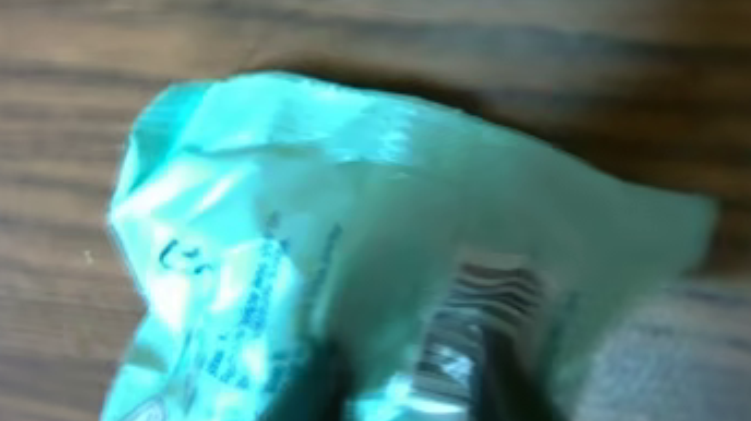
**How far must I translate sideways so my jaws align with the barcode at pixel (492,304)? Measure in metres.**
0.011 metres to the right.

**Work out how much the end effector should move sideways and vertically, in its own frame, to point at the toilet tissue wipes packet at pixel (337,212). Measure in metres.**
0.009 metres to the left and 0.022 metres up.

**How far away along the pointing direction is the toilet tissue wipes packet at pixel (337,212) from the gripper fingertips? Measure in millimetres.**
6 millimetres.

